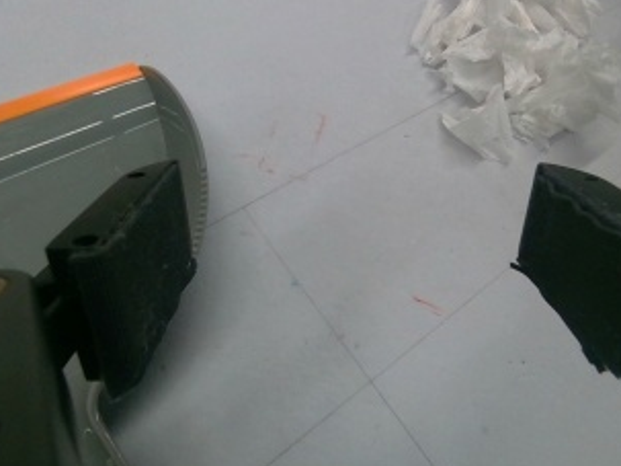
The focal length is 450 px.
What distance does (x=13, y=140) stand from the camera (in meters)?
0.197

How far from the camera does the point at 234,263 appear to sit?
183 millimetres

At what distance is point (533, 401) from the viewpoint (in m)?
0.171

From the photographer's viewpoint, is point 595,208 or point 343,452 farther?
point 343,452

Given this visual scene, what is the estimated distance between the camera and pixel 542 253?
0.305 feet

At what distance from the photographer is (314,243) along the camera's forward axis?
192mm

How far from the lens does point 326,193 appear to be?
0.204m

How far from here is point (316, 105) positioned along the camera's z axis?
22.9 cm

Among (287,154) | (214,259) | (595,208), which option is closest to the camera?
(595,208)

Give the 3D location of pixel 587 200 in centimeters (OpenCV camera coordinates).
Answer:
(5.3, -0.6, 8.2)

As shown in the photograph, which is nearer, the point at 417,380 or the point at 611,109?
the point at 417,380

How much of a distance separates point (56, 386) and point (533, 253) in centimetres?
9.1

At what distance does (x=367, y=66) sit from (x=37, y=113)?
0.166 meters

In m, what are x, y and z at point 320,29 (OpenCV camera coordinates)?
(0.006, -0.118, 0.256)

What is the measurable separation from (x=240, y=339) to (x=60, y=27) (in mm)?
188

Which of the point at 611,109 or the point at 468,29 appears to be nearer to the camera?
the point at 611,109

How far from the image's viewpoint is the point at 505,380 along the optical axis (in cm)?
17.3

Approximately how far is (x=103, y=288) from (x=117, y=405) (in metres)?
0.101

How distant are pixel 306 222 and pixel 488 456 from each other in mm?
115

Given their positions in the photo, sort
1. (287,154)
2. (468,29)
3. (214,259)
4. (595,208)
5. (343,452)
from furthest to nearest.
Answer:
(468,29)
(287,154)
(214,259)
(343,452)
(595,208)

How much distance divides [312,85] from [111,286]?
0.186m

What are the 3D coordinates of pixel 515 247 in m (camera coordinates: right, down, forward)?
(0.096, 0.007, 0.203)

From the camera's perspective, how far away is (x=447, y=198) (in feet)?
0.693
